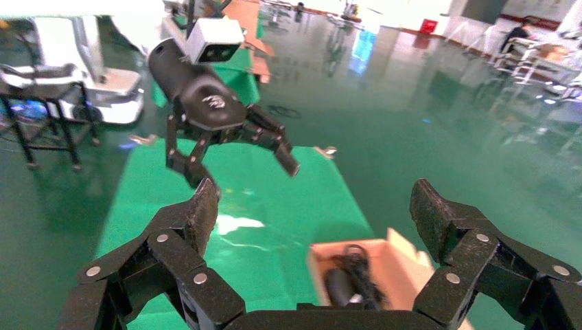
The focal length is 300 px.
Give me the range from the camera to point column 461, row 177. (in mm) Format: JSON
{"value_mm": 2184}
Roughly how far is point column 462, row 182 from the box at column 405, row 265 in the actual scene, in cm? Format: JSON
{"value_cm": 181.0}
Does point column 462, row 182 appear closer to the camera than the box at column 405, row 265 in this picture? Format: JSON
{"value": false}
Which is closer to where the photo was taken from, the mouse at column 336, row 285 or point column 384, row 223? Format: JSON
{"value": "mouse at column 336, row 285"}
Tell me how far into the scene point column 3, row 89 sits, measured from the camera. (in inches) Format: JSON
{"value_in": 43.7}
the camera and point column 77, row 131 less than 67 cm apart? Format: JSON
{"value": false}
